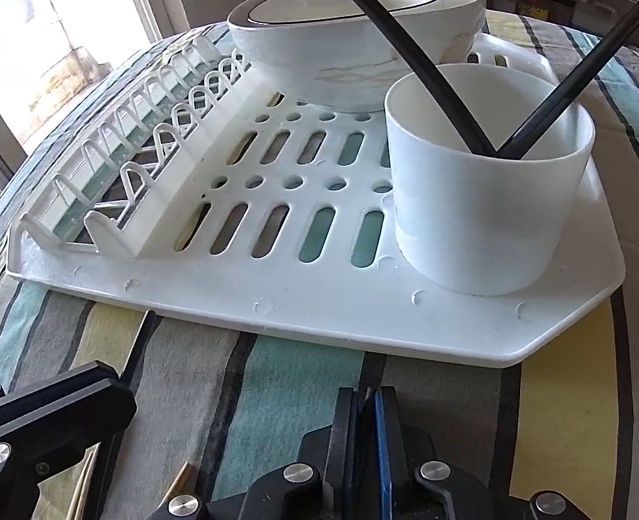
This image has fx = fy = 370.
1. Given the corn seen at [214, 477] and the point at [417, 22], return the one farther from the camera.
I don't see any corn in this image.
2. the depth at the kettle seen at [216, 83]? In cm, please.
This photo doesn't show any kettle.
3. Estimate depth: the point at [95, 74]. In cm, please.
It's roughly 277.7 cm from the lens.
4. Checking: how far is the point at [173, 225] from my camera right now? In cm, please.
That's 18.6 cm.
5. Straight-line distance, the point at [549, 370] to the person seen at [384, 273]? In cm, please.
I don't see a person.
